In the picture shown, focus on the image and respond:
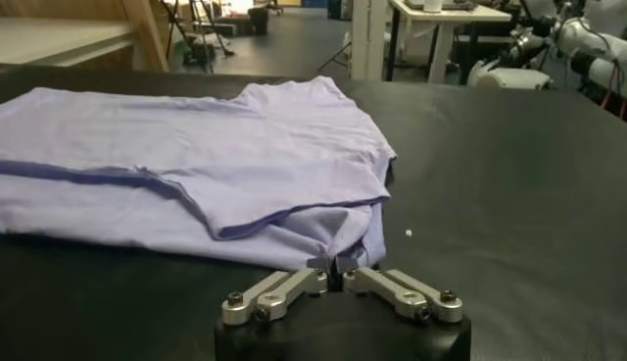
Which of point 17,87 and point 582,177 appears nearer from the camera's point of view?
point 582,177

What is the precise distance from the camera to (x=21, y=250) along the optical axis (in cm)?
24.7

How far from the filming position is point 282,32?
15.360 ft

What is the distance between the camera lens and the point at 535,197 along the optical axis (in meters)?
0.30

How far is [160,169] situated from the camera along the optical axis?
0.31m

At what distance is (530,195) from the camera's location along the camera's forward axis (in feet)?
1.00

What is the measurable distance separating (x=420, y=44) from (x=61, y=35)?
2.87 m

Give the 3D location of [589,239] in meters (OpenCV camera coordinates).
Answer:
(0.220, 0.043, 0.257)

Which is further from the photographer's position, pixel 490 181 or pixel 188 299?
pixel 490 181

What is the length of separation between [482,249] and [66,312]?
0.29 metres

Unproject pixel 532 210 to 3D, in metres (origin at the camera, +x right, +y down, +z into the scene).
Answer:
(0.195, 0.022, 0.287)

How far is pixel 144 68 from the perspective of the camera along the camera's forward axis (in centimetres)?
121.6

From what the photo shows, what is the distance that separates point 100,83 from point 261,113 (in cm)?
35.3

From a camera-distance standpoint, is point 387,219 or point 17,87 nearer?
point 387,219

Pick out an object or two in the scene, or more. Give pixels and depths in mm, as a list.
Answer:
- T-shirt (197, 138): 385 mm

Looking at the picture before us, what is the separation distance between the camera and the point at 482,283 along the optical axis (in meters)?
0.22

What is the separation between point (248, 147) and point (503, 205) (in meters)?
0.26

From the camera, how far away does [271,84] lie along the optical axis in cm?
55.5
